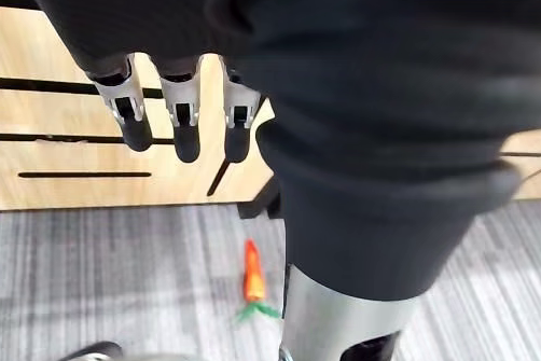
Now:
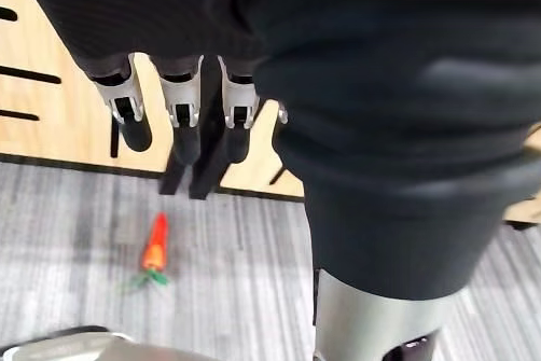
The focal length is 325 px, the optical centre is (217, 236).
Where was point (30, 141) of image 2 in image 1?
[135, 193]
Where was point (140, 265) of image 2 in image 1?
[243, 297]
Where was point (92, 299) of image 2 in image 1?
[205, 337]
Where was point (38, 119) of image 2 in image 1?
[150, 175]
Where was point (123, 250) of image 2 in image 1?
[221, 283]
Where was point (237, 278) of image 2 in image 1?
hidden
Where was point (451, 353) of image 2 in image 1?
[529, 339]
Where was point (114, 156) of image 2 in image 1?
[210, 194]
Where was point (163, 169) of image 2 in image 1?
[251, 198]
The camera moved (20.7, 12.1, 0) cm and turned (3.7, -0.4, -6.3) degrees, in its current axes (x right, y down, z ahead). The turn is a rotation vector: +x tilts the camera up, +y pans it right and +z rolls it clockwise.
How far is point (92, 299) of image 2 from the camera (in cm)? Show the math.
In image 1: (205, 337)
Lens distortion: small
Corrected for the turn = (205, 337) rotated by (-3.7, 0.4, 6.3) degrees = (195, 359)
Shift in x = 195 - 92 = 103 px
Pixels from centre = 195 - 217 = -22 px
Depth = (focal length × move right - pixels from centre × move ahead) / shift = (325 × 20.7 - (-22) × 0) / 103 = (6727.5 - 0) / 103 = 6727.5 / 103 = 65.3 cm
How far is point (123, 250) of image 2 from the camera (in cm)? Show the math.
In image 1: (221, 283)
Lens distortion: small
Corrected for the turn = (221, 283) rotated by (-3.7, 0.4, 6.3) degrees = (217, 305)
Shift in x = 217 - 123 = 94 px
Pixels from centre = 217 - 217 = 0 px
Depth = (focal length × move right - pixels from centre × move ahead) / shift = (325 × 20.7 - 0 × 0) / 94 = (6727.5 - 0) / 94 = 6727.5 / 94 = 71.6 cm
